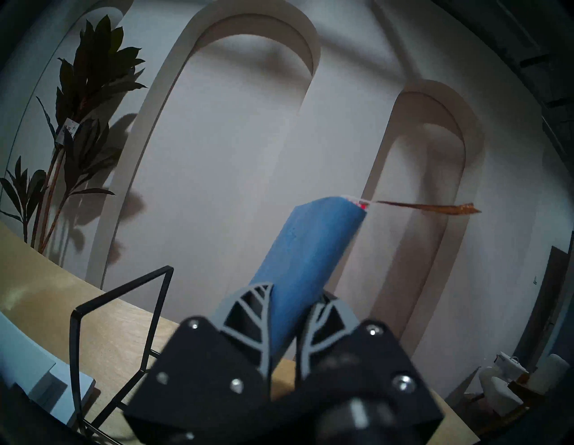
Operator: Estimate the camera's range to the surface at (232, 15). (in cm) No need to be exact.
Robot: 121 centimeters, roughly.
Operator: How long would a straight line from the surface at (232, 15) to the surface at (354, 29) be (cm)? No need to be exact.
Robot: Best guess: 80 centimeters.
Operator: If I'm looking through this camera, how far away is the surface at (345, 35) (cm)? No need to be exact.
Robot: It's roughly 112 centimeters from the lens.
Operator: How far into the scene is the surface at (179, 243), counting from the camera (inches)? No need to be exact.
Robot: 51 inches.
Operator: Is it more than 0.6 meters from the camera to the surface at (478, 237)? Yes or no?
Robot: Yes
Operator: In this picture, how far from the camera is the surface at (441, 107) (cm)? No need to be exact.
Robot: Around 141 centimeters.
